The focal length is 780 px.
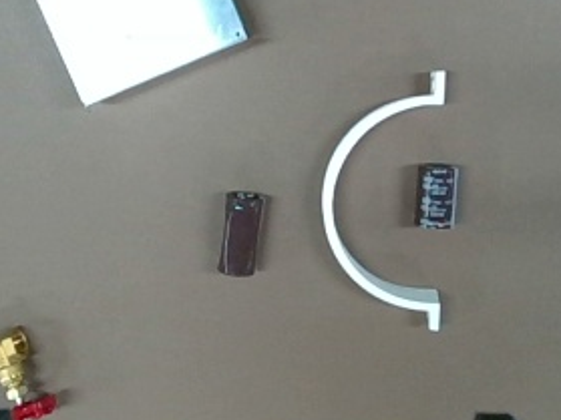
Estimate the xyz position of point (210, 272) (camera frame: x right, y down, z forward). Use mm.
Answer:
(-56, 49, 631)

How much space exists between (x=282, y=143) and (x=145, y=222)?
4.95 inches

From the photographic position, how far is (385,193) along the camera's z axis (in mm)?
611

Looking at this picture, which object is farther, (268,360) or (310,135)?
(268,360)

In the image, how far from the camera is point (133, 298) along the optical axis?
0.64 meters

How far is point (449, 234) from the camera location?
0.62 metres

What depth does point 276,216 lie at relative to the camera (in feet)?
2.03

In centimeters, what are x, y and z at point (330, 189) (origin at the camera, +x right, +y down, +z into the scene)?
(3.8, -1.6, 58.8)

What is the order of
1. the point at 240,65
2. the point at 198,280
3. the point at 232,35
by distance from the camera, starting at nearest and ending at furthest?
the point at 232,35, the point at 240,65, the point at 198,280

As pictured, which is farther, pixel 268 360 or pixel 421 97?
pixel 268 360

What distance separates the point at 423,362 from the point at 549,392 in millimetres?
107

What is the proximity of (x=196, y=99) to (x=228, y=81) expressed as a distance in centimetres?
2.9

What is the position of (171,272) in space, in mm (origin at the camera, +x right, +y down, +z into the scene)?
(-87, 49, 632)

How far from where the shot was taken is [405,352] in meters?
0.64

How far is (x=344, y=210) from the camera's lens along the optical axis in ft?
2.02

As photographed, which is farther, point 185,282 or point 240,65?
point 185,282

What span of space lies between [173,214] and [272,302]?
10.6 centimetres

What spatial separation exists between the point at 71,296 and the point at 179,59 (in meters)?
0.22

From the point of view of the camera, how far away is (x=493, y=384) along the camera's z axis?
642 mm

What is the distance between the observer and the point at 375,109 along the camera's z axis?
59.7cm

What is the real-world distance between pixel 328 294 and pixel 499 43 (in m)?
0.24

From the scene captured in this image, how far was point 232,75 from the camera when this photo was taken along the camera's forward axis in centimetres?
59.6

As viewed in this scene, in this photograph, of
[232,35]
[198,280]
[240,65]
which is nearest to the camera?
[232,35]
